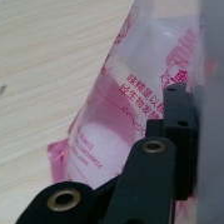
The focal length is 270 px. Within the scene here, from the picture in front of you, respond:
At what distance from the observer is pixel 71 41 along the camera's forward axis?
341 millimetres

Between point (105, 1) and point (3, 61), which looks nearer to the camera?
point (3, 61)

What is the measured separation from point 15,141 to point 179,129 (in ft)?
0.676

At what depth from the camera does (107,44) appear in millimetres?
326

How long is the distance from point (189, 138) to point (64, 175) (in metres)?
0.162

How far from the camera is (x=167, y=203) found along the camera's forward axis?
0.179 ft

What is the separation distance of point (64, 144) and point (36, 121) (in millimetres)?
41

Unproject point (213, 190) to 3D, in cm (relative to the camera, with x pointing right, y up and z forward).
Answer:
(2.4, -1.9, 6.2)

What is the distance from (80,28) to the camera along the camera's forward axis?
1.170 ft

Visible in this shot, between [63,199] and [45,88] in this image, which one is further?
[45,88]

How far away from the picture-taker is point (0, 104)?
0.957ft

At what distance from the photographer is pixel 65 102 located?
276mm

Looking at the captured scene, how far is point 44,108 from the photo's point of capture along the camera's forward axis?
0.277 m

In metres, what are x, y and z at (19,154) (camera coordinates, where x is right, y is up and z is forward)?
(-0.074, -0.035, 0.247)

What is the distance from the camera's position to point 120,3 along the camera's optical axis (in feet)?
1.261

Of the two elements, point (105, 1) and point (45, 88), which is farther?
point (105, 1)

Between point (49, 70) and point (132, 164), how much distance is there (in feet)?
0.848

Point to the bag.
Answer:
(158, 82)
